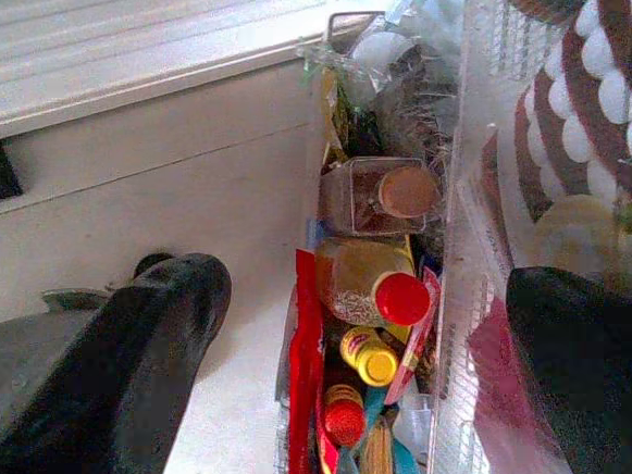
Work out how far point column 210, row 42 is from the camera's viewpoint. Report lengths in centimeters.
53.5 cm

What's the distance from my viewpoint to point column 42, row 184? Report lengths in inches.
23.3 in

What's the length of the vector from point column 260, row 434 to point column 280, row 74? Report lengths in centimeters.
53.9 cm

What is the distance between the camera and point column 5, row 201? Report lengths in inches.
23.0 in

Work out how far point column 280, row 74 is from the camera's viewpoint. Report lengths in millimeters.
637 mm

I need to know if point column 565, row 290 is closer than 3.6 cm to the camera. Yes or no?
No

